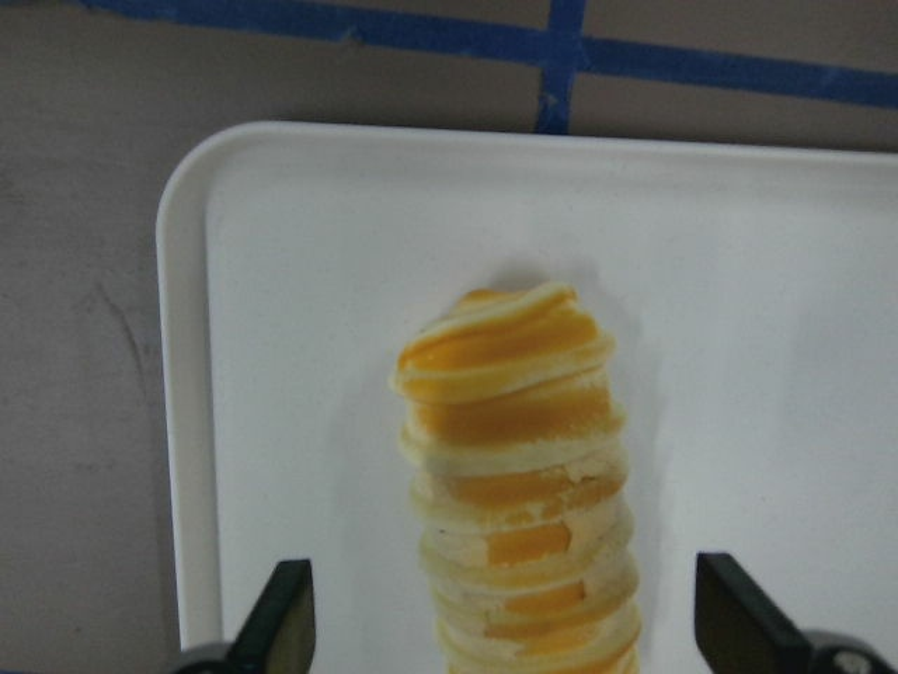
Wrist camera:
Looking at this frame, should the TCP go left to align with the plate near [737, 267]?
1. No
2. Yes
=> 1
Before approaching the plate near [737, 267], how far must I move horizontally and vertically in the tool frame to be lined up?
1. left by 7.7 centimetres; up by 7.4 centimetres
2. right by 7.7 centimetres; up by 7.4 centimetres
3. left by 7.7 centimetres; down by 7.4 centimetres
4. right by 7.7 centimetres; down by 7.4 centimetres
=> 2
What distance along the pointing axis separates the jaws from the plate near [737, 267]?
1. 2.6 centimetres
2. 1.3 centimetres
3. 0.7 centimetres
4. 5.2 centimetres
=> 4
